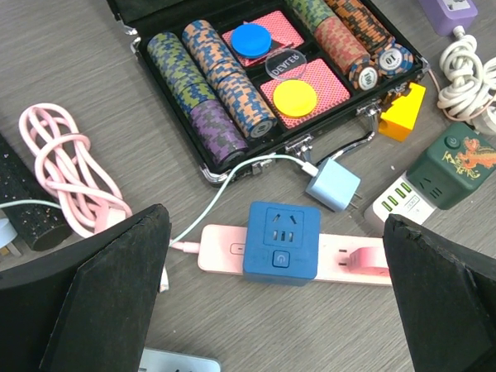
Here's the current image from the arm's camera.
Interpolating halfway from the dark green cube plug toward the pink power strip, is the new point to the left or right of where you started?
Left
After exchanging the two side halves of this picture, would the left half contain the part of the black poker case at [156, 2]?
No
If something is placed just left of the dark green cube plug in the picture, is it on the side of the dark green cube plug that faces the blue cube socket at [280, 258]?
Yes
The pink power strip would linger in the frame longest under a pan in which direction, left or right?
Right
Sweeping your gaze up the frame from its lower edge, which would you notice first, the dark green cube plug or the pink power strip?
The pink power strip
